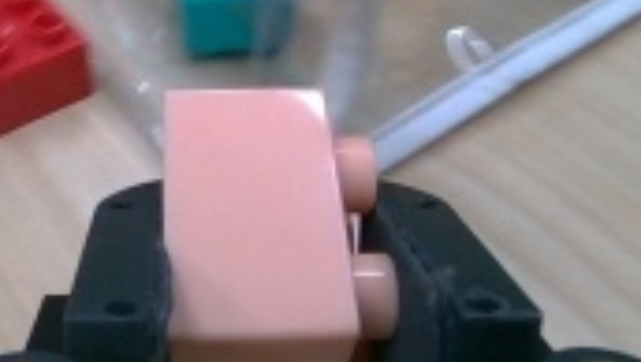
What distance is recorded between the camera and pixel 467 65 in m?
0.243

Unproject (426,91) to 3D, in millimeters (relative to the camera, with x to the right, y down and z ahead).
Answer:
(29, -25, 234)

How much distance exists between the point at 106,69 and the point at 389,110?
0.080m

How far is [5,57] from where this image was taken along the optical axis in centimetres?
19.2

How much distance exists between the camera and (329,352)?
0.277 ft

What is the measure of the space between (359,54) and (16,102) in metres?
0.092

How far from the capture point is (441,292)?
0.077 meters

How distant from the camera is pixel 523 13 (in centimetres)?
26.4

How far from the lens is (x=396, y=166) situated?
0.214 metres

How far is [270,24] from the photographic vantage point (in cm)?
22.5

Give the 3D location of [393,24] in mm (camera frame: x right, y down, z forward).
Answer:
(21, -47, 253)

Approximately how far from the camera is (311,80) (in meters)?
0.231

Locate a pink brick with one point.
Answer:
[259,266]

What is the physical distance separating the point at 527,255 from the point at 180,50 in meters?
0.110
